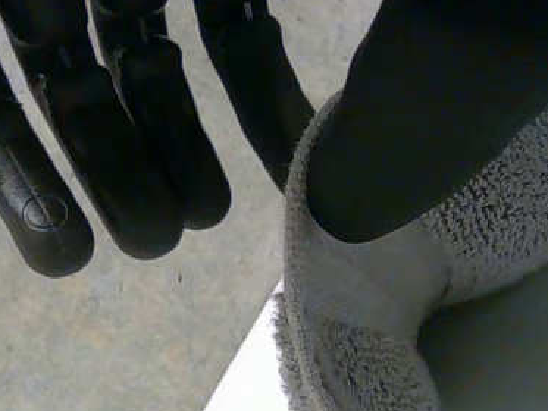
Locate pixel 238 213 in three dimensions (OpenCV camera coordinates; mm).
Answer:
(-41, 10, 663)

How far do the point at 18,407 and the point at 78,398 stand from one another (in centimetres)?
6.4

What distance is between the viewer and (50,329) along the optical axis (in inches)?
23.37

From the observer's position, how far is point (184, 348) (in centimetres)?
63.2

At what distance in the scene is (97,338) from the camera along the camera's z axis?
60.7 centimetres

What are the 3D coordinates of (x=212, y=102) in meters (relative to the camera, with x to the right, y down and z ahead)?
(-0.071, -0.117, 0.667)

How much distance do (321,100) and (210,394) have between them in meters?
0.37

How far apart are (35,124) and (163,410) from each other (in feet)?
1.14

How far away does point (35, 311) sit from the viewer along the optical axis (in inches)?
23.27

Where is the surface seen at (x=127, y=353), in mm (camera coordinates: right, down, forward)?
(-162, 163, 614)

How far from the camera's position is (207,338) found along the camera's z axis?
640 mm

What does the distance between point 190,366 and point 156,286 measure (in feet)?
0.32

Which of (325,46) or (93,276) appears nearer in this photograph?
(93,276)

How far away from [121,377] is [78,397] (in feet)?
0.17

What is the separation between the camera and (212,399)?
619mm

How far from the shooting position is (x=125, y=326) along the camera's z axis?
61.6cm

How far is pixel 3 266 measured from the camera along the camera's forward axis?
23.07 inches

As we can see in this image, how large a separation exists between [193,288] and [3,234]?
0.703 ft

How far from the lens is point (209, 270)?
25.51 inches
